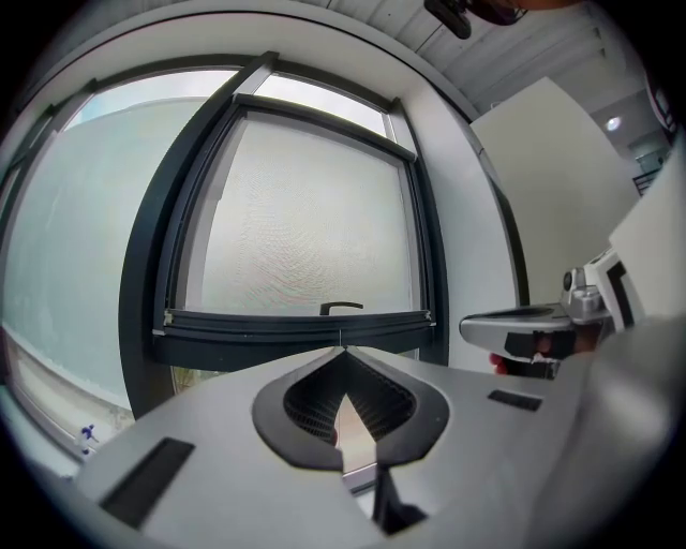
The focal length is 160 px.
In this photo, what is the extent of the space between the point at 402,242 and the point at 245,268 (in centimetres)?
55.8

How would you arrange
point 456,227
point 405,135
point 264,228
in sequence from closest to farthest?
point 264,228 → point 456,227 → point 405,135

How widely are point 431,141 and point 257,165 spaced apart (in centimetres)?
81.4

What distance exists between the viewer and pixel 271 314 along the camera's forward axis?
385mm

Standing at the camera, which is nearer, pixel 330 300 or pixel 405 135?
pixel 330 300

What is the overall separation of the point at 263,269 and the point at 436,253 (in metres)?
0.60

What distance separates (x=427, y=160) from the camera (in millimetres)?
665

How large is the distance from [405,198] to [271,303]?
2.243ft

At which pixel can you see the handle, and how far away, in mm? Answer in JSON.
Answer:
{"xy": [327, 308], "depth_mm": 449}

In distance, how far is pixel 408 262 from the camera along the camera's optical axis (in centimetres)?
62.2

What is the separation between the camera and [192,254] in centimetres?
31.9

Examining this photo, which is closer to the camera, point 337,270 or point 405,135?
point 337,270

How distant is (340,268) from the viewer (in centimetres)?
49.1

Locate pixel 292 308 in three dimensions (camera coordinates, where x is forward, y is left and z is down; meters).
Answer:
(0.410, 0.135, 0.092)

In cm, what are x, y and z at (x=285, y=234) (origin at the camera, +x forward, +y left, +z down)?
(43.7, 16.3, -11.0)

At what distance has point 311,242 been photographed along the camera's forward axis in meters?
0.47

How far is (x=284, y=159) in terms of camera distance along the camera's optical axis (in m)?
0.47

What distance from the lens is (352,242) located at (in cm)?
52.5
